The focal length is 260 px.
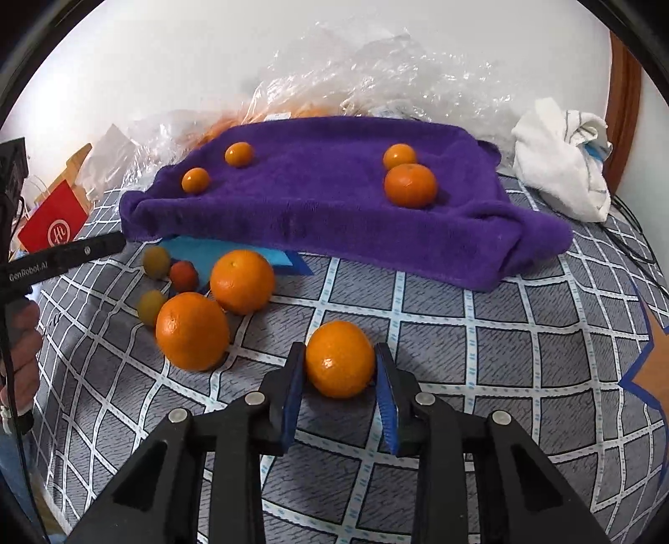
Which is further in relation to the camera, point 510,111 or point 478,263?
point 510,111

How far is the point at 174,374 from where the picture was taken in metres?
0.123

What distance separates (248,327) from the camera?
0.142m

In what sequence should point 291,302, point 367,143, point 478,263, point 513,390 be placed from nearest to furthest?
point 513,390 → point 478,263 → point 291,302 → point 367,143

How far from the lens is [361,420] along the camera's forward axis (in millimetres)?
104

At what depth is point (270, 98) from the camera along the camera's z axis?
1.122 ft

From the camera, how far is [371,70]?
30.1cm

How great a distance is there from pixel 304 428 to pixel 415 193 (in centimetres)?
16.7

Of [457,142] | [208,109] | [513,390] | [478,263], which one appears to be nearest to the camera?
[513,390]

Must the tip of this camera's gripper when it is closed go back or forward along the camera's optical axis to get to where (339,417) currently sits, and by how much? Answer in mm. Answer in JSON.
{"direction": "back", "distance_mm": 23}

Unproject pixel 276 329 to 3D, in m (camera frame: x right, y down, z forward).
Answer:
(-0.035, 0.025, 0.140)

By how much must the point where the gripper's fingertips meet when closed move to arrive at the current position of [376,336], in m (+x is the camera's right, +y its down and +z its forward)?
(0.018, -0.010, 0.003)

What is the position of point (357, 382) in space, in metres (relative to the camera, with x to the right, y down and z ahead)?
(0.007, 0.038, 0.097)

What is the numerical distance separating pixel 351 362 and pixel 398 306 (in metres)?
0.057

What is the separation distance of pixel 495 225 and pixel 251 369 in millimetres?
154

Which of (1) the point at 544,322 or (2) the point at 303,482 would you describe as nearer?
(2) the point at 303,482

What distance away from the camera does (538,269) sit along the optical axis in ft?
0.475

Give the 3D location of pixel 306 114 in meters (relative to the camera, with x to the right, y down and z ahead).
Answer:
(-0.050, -0.258, 0.326)

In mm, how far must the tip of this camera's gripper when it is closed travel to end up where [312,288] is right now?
49

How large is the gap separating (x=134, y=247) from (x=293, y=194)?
0.596 feet

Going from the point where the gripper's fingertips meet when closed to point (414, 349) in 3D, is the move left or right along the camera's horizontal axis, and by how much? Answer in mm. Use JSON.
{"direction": "right", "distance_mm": 37}

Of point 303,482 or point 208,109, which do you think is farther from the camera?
point 208,109

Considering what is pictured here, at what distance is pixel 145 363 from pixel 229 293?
81 millimetres

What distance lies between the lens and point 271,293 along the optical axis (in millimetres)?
149

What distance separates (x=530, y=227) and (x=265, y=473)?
0.611ft

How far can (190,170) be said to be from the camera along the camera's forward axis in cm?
25.8

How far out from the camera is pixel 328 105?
0.340 metres
